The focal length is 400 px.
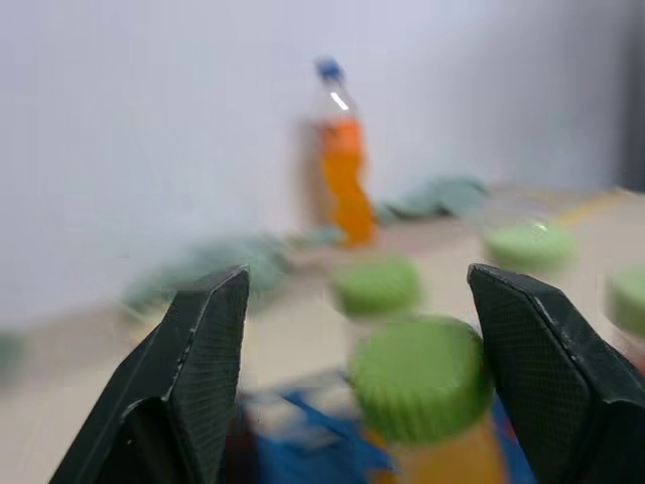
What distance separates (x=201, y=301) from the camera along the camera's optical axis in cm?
7.3

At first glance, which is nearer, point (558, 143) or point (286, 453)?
point (286, 453)

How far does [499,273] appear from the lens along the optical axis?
0.091 meters

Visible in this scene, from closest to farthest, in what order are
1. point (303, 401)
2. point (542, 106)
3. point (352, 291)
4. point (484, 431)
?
1. point (484, 431)
2. point (352, 291)
3. point (303, 401)
4. point (542, 106)

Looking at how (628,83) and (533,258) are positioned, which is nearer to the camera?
(533,258)

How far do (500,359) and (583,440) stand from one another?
2.5 centimetres

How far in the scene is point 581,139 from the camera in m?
0.877

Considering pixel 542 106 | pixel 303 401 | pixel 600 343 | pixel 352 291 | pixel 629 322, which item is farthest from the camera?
pixel 542 106

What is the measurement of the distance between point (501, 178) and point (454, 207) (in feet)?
0.791

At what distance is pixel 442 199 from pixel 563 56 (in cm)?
47.3

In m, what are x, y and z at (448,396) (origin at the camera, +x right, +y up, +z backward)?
(0.026, -0.031, -0.081)

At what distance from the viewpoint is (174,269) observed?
0.511 m

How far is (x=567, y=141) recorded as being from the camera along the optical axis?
862mm

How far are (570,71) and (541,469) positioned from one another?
99.5 cm

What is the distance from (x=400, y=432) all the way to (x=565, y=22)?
3.298ft

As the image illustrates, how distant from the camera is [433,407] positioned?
8.2cm

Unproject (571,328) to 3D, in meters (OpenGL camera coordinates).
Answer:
(0.042, -0.014, -0.067)

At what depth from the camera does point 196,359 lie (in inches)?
2.59

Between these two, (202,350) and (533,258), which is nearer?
(202,350)

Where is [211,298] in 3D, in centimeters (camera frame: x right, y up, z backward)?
(-2.1, -1.1, -7.6)

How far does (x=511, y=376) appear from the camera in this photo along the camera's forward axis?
8.0 cm

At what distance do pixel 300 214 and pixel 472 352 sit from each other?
0.537m

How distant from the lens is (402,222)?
0.660m
